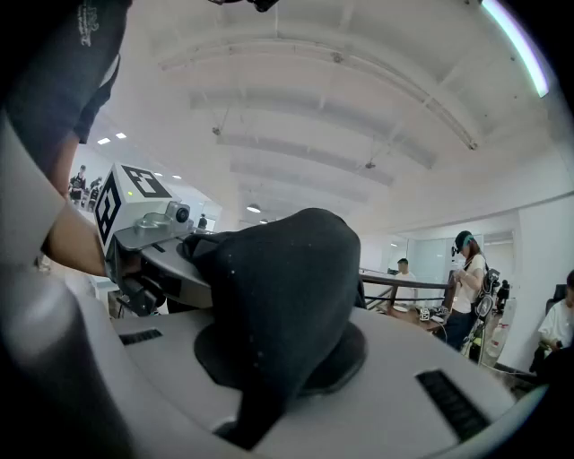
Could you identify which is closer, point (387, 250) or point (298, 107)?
point (298, 107)

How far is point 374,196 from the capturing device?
4.128 metres

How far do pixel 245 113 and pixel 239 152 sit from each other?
65.21 inches

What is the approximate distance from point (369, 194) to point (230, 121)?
183.85 inches

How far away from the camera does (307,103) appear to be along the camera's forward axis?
190.3 cm

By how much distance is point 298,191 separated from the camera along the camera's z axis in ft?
16.939

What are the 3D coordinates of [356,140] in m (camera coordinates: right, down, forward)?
(1.456, -1.865, 2.414)

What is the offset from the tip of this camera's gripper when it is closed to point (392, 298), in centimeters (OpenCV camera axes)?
(122.3, 77.2, 113.7)

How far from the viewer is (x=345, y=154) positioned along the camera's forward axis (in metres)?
2.954

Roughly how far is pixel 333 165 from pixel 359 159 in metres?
0.752

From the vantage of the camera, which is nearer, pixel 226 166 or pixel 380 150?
pixel 380 150

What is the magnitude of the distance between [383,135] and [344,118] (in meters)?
0.836

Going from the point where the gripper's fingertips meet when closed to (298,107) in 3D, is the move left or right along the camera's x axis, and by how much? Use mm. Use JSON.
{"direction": "right", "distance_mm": 191}

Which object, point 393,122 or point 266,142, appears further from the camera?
point 266,142

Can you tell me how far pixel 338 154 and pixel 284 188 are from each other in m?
2.597

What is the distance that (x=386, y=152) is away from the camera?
2.300 metres

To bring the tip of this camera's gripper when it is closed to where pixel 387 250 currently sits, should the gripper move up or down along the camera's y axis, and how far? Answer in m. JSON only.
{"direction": "down", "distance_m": 0.668}

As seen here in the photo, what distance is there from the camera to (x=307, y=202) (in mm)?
5681

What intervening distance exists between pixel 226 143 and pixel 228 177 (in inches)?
69.94

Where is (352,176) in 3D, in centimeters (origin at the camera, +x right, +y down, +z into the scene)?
(191.6, -152.7, 364.6)

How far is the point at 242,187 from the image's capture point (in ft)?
19.120

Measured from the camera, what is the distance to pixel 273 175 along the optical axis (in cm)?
467.0

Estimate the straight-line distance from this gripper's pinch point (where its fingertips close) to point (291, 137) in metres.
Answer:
3.594

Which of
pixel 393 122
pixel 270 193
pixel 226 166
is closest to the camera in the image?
pixel 393 122

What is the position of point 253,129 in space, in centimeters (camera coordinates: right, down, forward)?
(-85.6, -241.3, 284.5)

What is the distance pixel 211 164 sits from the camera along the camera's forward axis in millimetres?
4250

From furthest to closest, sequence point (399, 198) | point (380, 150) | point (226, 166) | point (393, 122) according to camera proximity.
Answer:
1. point (226, 166)
2. point (399, 198)
3. point (380, 150)
4. point (393, 122)
